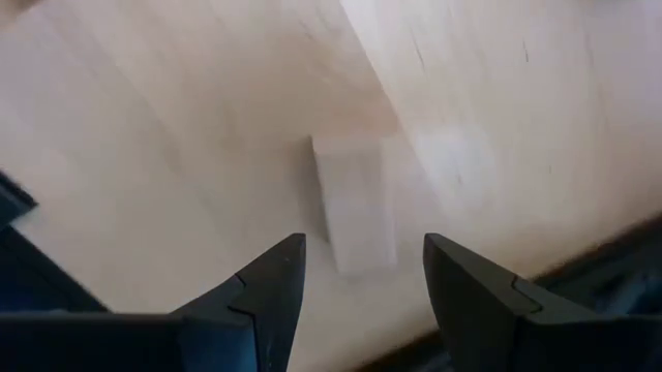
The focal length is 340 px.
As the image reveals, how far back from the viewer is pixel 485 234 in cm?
19.1

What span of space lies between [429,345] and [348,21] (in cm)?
19.3

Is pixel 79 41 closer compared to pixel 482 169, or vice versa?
pixel 79 41

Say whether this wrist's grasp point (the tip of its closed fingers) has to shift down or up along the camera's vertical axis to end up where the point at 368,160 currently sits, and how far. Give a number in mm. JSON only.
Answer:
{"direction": "up", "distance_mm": 32}

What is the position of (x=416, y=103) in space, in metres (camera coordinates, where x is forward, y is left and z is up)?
(0.159, -0.040, 0.040)

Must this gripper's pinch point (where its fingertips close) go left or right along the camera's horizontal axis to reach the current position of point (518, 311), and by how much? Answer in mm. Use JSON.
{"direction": "right", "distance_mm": 23}

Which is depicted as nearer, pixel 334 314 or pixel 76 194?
pixel 76 194

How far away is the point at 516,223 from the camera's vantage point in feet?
0.63

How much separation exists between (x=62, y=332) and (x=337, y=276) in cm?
16.2

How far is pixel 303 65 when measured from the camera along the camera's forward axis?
0.15 metres

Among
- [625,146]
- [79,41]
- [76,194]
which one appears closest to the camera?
[79,41]

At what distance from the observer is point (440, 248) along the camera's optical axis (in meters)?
0.09

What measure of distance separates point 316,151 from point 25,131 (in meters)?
0.13

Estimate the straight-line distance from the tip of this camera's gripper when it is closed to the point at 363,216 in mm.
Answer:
70

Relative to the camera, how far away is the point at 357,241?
0.18m

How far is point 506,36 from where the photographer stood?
15.2 centimetres

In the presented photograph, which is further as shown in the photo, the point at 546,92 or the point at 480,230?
the point at 480,230

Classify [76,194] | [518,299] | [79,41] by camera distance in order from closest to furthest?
[518,299] < [79,41] < [76,194]

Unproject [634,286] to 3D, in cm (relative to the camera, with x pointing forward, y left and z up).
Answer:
(19.4, -17.5, -5.8)

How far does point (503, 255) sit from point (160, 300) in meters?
0.20

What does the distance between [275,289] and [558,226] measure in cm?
19.0

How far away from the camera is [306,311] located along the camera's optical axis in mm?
198

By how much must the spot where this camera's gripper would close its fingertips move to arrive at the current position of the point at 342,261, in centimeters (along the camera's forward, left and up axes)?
(7.8, 0.5, -2.3)

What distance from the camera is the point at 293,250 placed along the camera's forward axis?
0.09m

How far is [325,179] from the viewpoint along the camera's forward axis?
0.552 ft

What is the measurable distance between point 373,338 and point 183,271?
0.399ft

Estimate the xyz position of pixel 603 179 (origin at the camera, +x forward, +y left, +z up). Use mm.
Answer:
(187, -152, 5)
